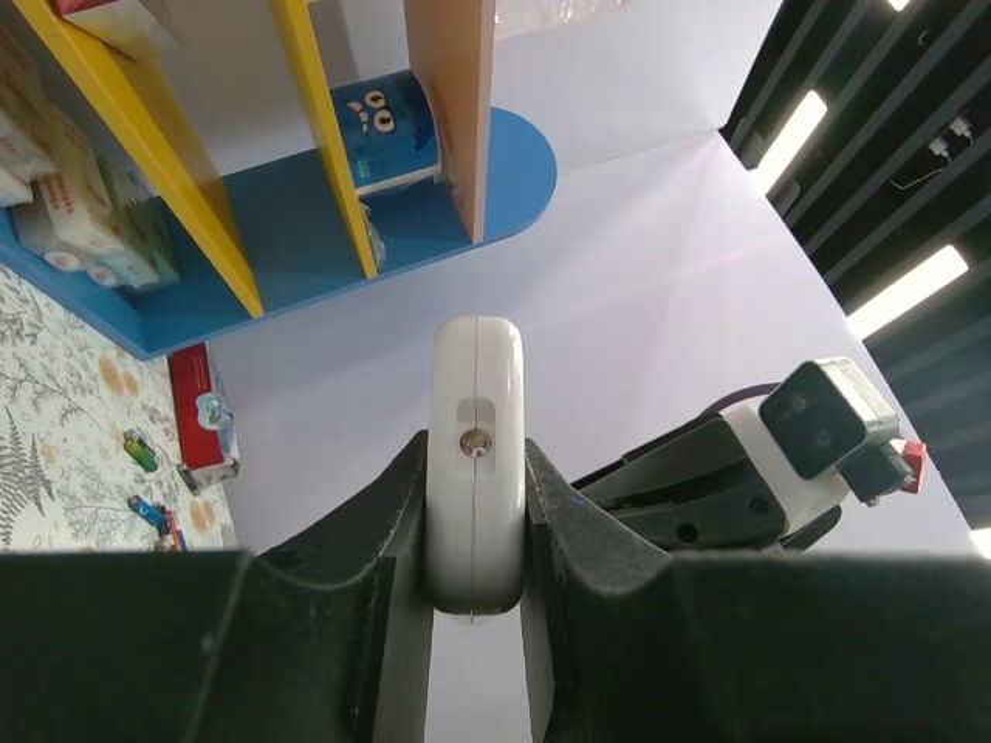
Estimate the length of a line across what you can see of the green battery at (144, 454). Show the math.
True size ≈ 4.4 cm
Edges: (124, 434), (157, 467)
Size in the image = √((157 - 124)² + (467 - 434)²) = 47 px
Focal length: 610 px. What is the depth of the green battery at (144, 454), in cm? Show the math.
Distance = focal length × true size / size in the image = 610 × 4.4 / 47 = 57.1 cm
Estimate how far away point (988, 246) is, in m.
1.92
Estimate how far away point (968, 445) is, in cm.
216.9
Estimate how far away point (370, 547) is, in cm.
8.1
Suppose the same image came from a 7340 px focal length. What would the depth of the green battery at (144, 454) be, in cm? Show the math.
Distance = focal length × true size / size in the image = 7340 × 4.4 / 47 = 687.1 cm
